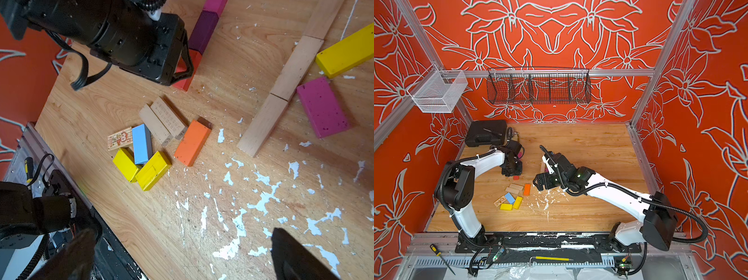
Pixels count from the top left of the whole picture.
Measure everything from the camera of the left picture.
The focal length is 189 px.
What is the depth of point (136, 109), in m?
0.354
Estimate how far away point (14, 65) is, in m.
0.459
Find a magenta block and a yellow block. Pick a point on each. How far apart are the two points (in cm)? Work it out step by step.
Magenta block: pixel (322, 107), depth ≈ 20.9 cm
Yellow block: pixel (354, 50), depth ≈ 20.6 cm
Difference in the image plane ≈ 6.6 cm
Depth difference = 20.9 - 20.6 = 0.3 cm
Straight-line distance = √(difference in the image plane² + depth difference²) = √(6.6² + 0.3²) = 6.6 cm
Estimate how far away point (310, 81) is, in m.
0.231
